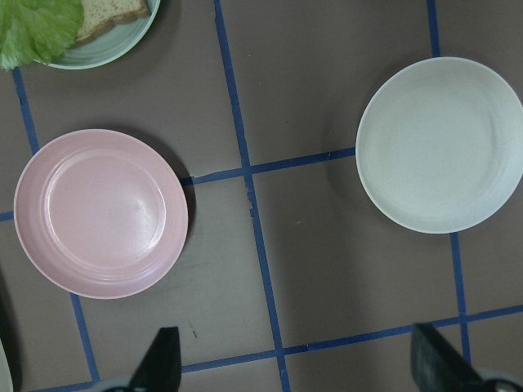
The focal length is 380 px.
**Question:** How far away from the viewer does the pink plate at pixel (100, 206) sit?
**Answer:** 46 cm.

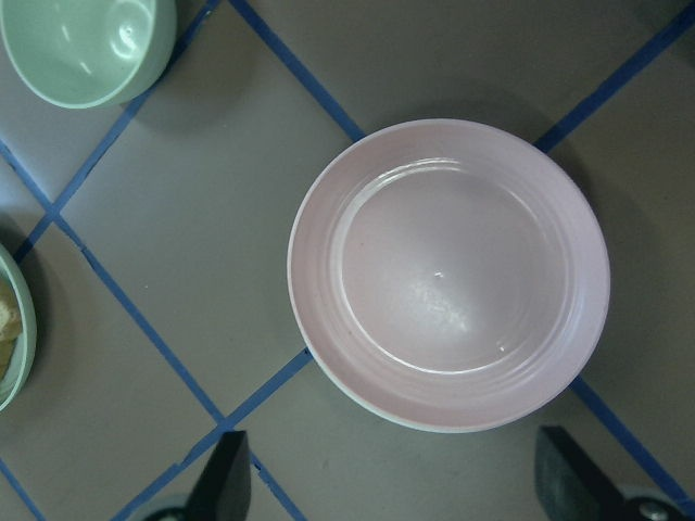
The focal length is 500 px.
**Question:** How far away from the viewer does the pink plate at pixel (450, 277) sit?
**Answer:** 34 cm.

